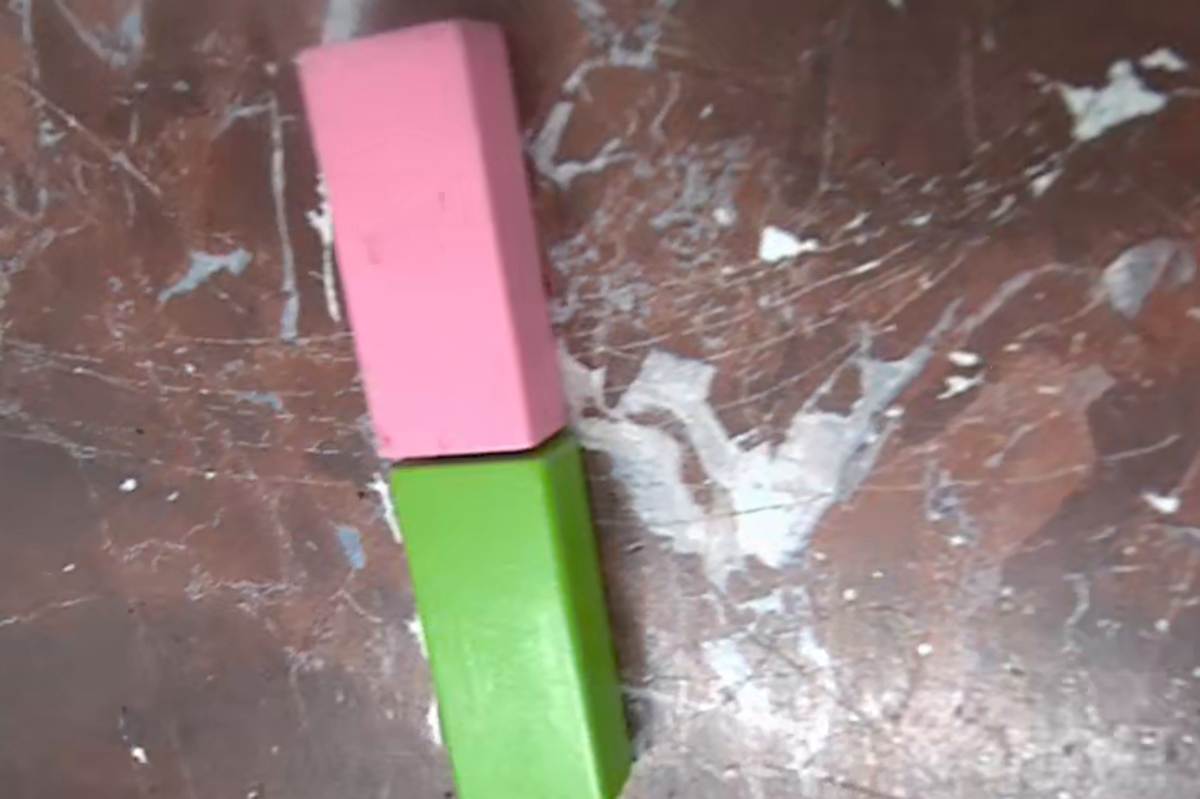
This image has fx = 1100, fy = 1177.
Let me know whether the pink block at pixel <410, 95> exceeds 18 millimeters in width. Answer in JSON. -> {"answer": true}
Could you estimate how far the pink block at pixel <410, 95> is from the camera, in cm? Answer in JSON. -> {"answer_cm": 16.3}
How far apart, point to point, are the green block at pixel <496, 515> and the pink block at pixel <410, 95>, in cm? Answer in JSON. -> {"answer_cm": 6.2}
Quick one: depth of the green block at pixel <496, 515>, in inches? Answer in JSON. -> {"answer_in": 7.0}
